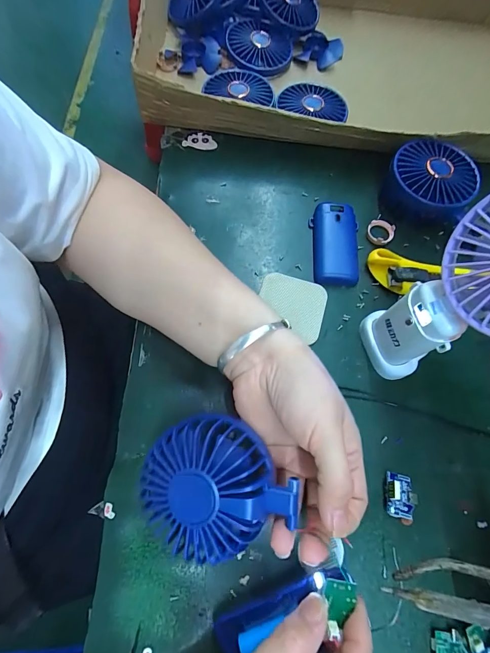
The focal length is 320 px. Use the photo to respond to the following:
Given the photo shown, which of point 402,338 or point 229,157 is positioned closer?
point 402,338

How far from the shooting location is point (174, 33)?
43.1 cm

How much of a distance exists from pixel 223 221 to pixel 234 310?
5.84 inches

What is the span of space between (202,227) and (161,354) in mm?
144

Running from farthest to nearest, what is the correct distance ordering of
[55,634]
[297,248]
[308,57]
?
[55,634] → [308,57] → [297,248]

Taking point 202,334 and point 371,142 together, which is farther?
point 371,142

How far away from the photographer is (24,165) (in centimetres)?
20.3

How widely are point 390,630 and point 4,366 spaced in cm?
31.5

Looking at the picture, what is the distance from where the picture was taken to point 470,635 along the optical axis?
0.219m

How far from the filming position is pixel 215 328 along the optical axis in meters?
0.238

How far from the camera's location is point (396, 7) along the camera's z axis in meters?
0.484

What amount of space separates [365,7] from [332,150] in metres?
0.283

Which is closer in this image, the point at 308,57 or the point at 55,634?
the point at 308,57

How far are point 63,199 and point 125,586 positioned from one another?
0.282 m

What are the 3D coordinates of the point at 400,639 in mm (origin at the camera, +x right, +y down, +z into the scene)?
(109, 220, 226)

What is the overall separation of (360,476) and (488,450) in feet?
0.462

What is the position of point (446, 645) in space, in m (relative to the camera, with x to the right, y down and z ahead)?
(0.139, 0.219, 0.222)

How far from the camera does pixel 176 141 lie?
376 millimetres

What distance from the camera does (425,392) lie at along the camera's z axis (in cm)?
29.4

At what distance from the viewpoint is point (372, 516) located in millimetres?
253

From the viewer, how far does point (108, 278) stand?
26.4 cm

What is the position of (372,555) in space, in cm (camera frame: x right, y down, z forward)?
(9.7, 17.4, 24.5)

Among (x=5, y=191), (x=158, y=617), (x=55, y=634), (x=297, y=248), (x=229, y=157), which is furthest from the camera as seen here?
(x=55, y=634)
